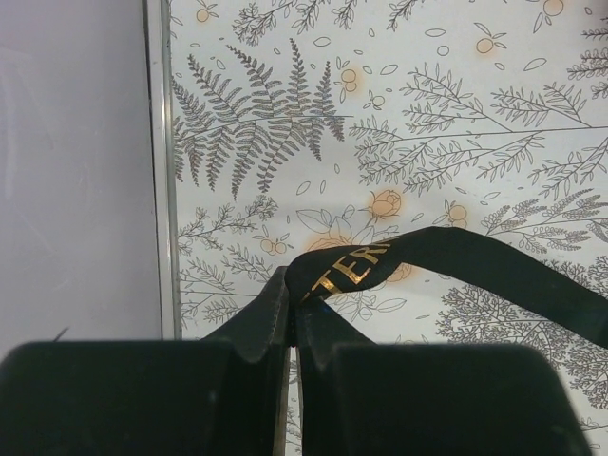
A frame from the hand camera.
how far away is point (x=499, y=295) from the camera in this shot
Measure in cm. Round it. About 24 centimetres
What is the distance between the camera and point (x=547, y=66) (cm)? Round it. About 21 centimetres
Distance between point (x=23, y=256) and point (x=524, y=66) please
Measure in cm. Round it. About 31 centimetres
I want to know how far point (x=155, y=123) is from the camera. Measure in cm. Round it. About 28 centimetres
What depth would a depth sensor at the camera report for point (x=23, y=256) (cm)? Round it. About 22 centimetres
what depth is point (x=524, y=66) at
Measure in cm. Round it. About 21 centimetres
Between point (x=155, y=123) and point (x=524, y=66), what's the distance (cm)? Round it. About 25 centimetres
